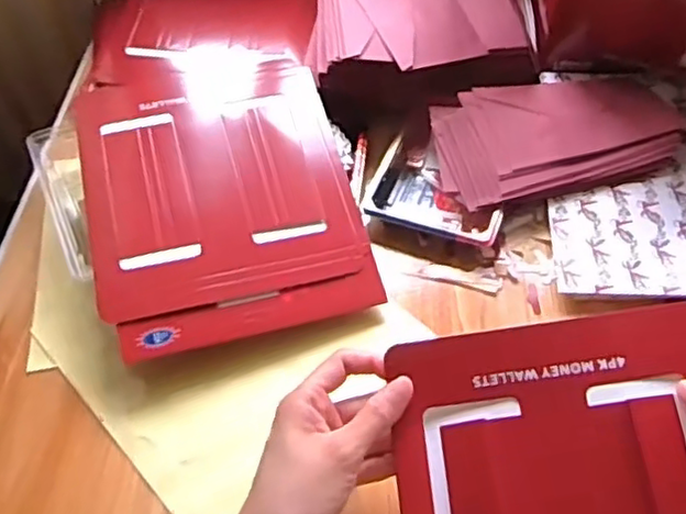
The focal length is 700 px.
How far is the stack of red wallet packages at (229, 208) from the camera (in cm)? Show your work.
Edge pixels: (175, 54), (241, 338)
Actual size: about 24.1 cm
Size in pixels = sqrt((241 - 175)^2 + (338 - 54)^2) = 292 px
Distance = focal length * actual size / size in pixels = 700 * 24.1 / 292 = 57.8 cm
